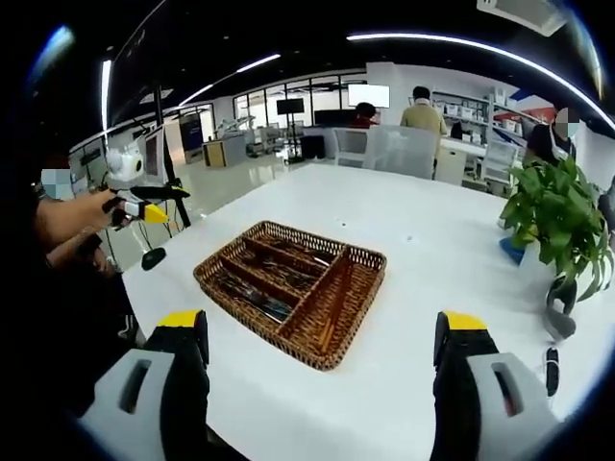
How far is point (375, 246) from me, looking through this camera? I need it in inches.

20.4

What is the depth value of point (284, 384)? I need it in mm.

224

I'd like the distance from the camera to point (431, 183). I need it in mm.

899

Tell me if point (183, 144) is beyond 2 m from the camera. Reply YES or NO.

YES

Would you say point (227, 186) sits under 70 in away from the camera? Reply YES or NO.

NO

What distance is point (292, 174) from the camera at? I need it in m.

1.080

